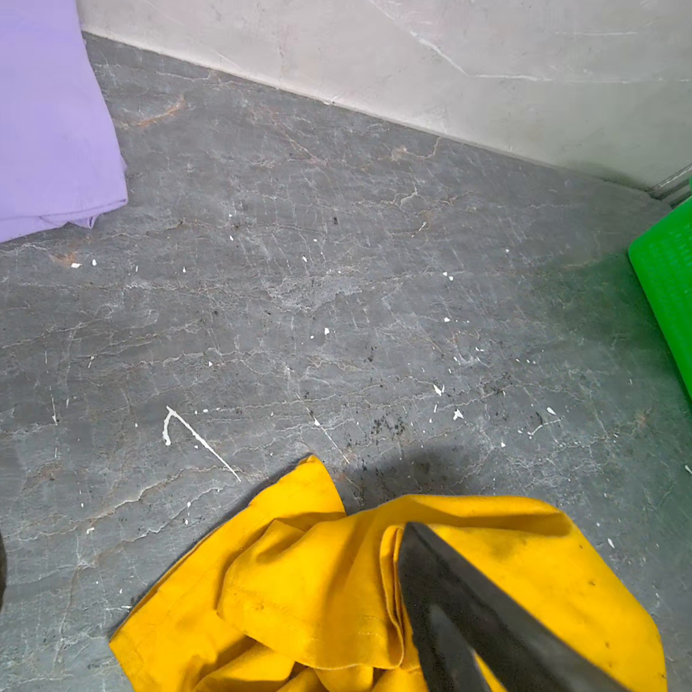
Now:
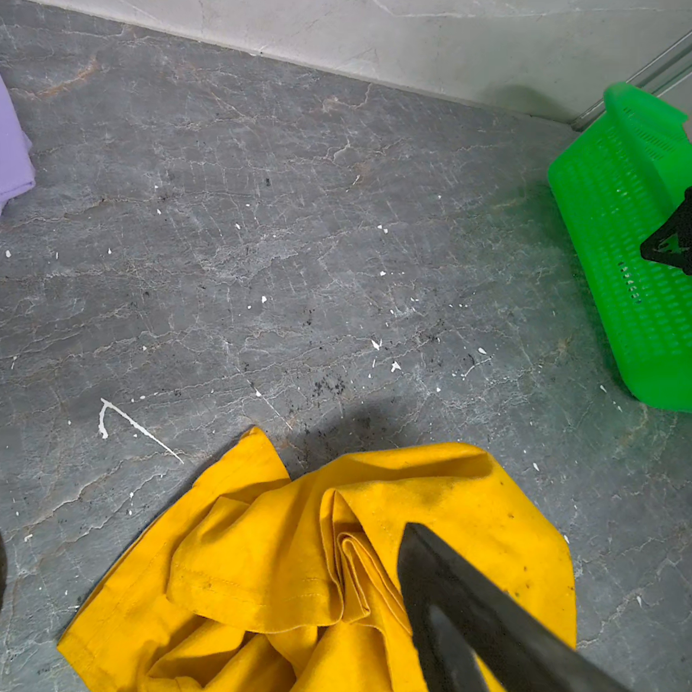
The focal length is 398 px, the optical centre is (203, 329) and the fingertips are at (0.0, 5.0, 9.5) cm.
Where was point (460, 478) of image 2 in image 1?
[534, 534]
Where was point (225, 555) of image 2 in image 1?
[279, 579]
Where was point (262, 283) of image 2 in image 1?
[326, 316]
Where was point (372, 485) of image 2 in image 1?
[438, 528]
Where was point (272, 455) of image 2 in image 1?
[329, 486]
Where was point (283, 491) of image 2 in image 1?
[339, 524]
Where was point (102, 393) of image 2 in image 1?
[168, 401]
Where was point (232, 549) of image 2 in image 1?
[286, 574]
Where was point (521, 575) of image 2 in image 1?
[603, 651]
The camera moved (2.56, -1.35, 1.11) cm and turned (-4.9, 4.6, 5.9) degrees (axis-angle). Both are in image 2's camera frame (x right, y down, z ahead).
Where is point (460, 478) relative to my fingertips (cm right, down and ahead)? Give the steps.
In image 1: (534, 534)
Lens distortion: small
With the camera's turn undone = (534, 534) rotated by (4.9, -4.6, -5.9) degrees = (489, 452)
Shift in x = 489 - 460 = 29 px
Pixels from centre = 489 - 203 = 286 px
Depth = (focal length · move right - pixels from centre · move ahead) / shift = (398 · 2.56 - 286 · 1.11) / 29 = (1018.88 - 317.46) / 29 = 701.42 / 29 = 24.2 cm
Right of the camera ≈ 15.6 cm
Down from the camera ≈ 8.5 cm
Offset = (right, down, depth) - fingertips = (15.6, 8.5, 24.2) - (0.0, 5.0, 9.5) = (15.6, 3.5, 14.7) cm
Would closing now pinch that exact spot? no
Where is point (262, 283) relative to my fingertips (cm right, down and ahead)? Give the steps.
In image 1: (326, 316)
Lens distortion: small
With the camera's turn undone = (326, 316) rotated by (4.9, -4.6, -5.9) degrees = (289, 272)
Shift in x = 289 - 262 = 27 px
Pixels from centre = 289 - 203 = 86 px
Depth = (focal length · move right - pixels from centre · move ahead) / shift = (398 · 2.56 - 86 · 1.11) / 27 = (1018.88 - 95.46) / 27 = 923.42 / 27 = 34.2 cm
Right of the camera ≈ 5.1 cm
Down from the camera ≈ -3.7 cm
Offset = (right, down, depth) - fingertips = (5.1, -3.7, 34.2) - (0.0, 5.0, 9.5) = (5.1, -8.7, 24.7) cm
Would closing now pinch that exact spot? no
